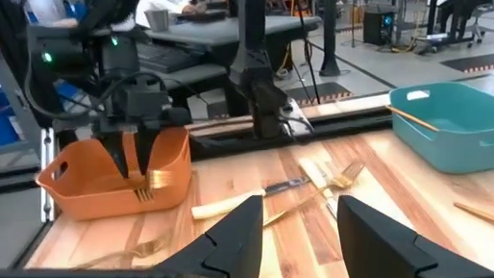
> What's the distance from my viewpoint to the tines at x=156, y=181?
A: 189.4 centimeters B: 20.4 centimeters C: 42.9 centimeters D: 90.1 centimeters
C
